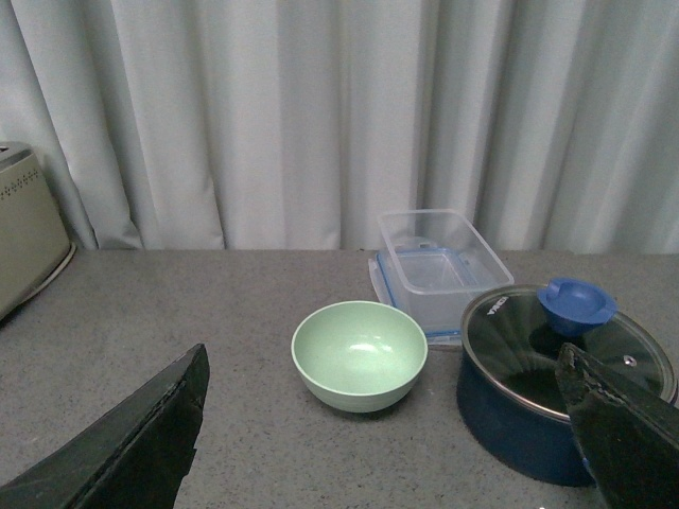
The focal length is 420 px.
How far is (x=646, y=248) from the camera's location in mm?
704

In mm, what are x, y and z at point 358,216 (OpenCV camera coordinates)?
(29, -69, 684)

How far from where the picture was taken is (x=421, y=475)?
1.178ft

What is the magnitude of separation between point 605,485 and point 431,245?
0.61 metres

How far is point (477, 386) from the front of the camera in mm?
360

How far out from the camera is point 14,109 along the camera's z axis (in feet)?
1.88

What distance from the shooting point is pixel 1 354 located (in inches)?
19.47

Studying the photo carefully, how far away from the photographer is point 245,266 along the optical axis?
65.3 centimetres

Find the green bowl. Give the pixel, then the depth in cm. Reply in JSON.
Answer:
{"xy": [359, 356], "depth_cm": 47.0}

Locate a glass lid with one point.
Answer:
[511, 341]

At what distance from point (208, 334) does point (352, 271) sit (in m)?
0.23

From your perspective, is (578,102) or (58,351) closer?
(58,351)

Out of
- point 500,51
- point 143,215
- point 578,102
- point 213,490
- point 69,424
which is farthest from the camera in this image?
point 143,215

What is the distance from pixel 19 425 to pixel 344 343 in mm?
331

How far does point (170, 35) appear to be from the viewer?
0.53 metres

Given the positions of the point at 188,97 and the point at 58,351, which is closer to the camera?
the point at 58,351

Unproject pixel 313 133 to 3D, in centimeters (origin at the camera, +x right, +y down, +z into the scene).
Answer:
(-3.8, -18.0, 60.1)

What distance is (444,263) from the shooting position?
65.6 cm

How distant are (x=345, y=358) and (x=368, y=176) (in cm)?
29.8
